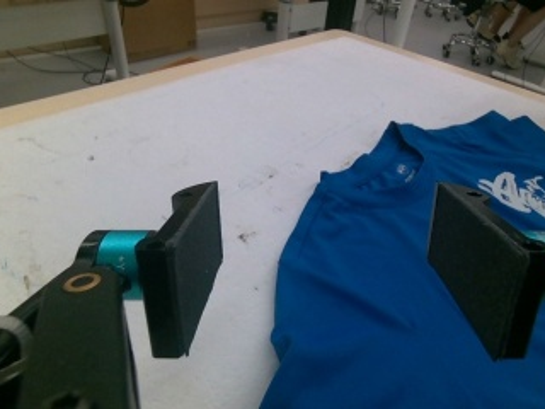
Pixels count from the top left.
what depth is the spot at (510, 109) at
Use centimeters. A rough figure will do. It's roughly 47 centimetres from the lens.
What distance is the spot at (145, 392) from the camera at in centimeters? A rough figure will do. I'd estimate 18 centimetres.
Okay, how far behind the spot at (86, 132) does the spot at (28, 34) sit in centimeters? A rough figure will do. Roughly 115 centimetres farther from the camera.
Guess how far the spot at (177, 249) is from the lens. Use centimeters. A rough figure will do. 8 centimetres or so.
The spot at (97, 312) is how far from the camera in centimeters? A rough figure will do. Around 6 centimetres.
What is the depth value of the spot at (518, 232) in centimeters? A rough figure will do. It's 8 centimetres away.
